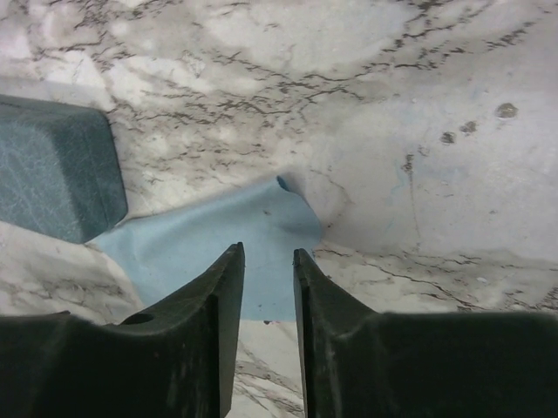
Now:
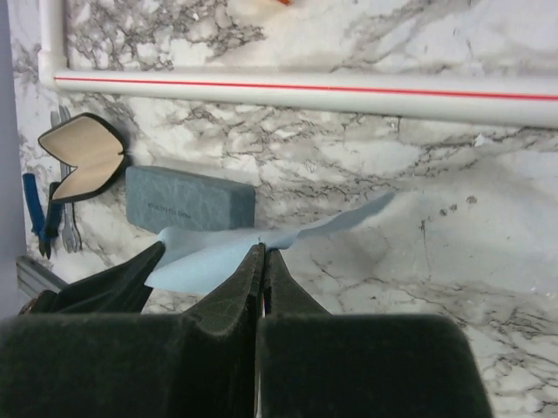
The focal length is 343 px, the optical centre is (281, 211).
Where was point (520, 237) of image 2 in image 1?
out of view
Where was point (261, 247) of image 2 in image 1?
on the gripper
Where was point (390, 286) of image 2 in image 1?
[352, 260]
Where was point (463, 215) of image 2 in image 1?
[486, 141]
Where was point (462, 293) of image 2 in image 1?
[470, 268]
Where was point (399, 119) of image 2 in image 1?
out of view
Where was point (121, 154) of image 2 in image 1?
out of view
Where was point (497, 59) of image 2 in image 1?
out of view
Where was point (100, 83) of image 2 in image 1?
out of view
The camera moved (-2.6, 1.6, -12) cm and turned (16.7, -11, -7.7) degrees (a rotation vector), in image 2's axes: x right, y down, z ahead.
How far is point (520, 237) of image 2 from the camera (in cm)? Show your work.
Match in image 1: out of view, so can't triangulate
Estimated depth ≈ 20.6 cm
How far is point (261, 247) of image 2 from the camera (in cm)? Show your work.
Match in image 1: it moves with the camera, so can't triangulate
Estimated depth ≈ 14.3 cm
